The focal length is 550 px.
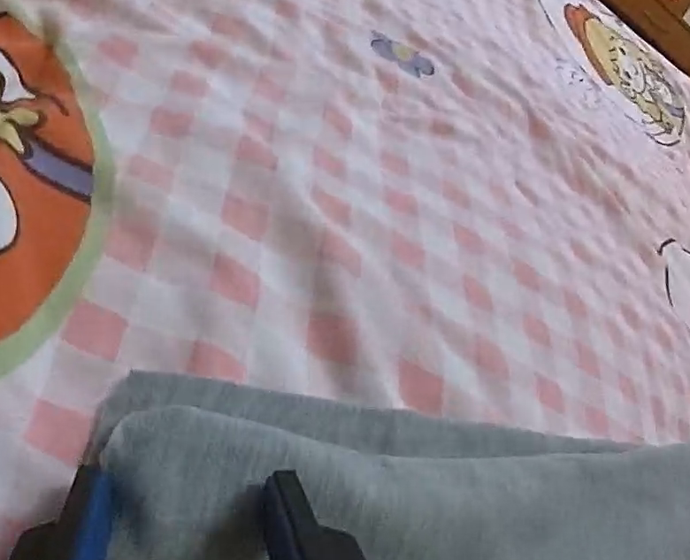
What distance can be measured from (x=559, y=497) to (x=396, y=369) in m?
0.078

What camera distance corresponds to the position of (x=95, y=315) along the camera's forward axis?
0.143m

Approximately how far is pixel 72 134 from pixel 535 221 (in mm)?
262

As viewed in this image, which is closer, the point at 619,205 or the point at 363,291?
the point at 363,291

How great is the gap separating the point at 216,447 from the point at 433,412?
8.4 cm

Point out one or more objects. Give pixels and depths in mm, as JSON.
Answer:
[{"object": "grey pants", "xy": [425, 537], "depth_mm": 139}, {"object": "bed", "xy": [383, 112], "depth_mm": 312}]

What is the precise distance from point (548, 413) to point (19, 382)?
199mm

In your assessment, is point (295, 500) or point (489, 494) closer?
point (295, 500)

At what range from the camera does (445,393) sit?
188 mm

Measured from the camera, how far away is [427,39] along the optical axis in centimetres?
44.1

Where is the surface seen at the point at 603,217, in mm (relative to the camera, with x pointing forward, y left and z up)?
(407, -215, 55)

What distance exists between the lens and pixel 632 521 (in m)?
0.191

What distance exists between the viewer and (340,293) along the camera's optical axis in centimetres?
19.0

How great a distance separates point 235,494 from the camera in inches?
4.73

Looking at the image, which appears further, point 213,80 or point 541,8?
point 541,8

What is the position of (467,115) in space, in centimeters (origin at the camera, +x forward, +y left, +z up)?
(37.8, -9.4, 11.8)

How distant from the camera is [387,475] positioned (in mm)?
145

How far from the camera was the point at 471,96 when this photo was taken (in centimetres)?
40.7
